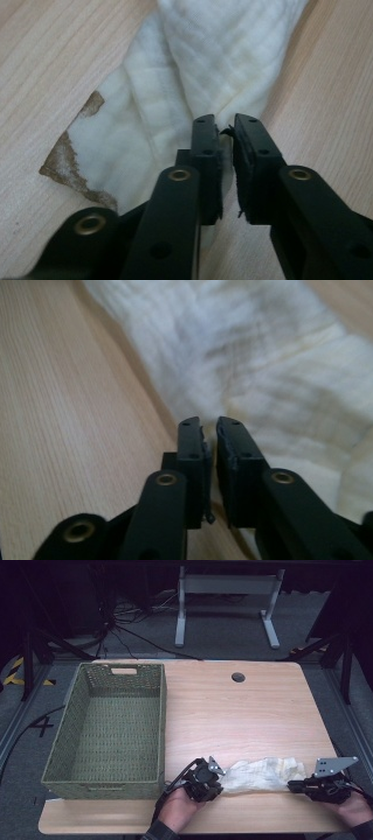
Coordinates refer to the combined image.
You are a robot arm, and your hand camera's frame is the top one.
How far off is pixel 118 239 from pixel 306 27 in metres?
0.152

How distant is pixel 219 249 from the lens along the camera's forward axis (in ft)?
0.353

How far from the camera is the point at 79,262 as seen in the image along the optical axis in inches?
2.00

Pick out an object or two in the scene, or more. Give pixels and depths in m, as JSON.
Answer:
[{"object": "cloth", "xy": [192, 75], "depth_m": 0.110}]

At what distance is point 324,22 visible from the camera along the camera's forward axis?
0.485ft

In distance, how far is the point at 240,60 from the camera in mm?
114

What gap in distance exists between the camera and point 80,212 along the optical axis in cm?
6.4

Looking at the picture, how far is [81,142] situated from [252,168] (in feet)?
0.251

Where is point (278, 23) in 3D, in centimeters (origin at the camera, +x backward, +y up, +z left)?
(-12.1, 5.7, -4.5)

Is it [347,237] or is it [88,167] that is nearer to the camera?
[347,237]

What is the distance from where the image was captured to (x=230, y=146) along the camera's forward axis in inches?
4.10

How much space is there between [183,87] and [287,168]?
57mm

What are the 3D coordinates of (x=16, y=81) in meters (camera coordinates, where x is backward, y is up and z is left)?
(-0.120, 0.026, 0.076)

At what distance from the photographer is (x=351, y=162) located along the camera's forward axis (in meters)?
0.124

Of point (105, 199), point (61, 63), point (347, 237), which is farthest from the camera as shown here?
point (61, 63)

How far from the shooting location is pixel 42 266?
51mm

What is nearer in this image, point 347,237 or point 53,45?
point 347,237

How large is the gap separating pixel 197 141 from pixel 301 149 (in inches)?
2.65
